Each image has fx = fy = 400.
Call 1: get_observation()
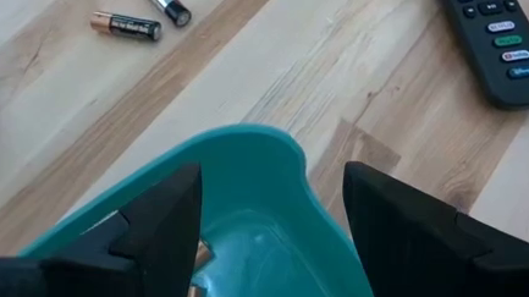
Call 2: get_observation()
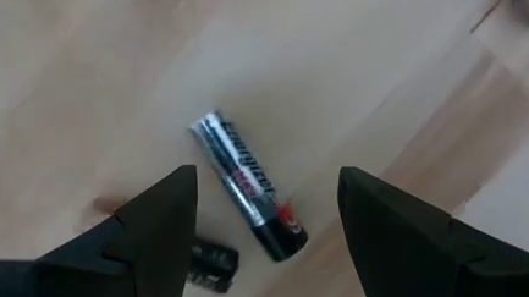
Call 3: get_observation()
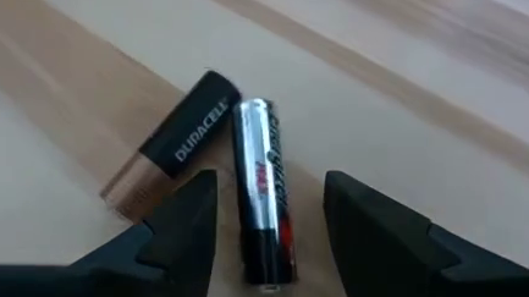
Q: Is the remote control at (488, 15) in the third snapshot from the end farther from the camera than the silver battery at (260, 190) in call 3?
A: Yes
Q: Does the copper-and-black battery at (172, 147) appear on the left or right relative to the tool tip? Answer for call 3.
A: Left
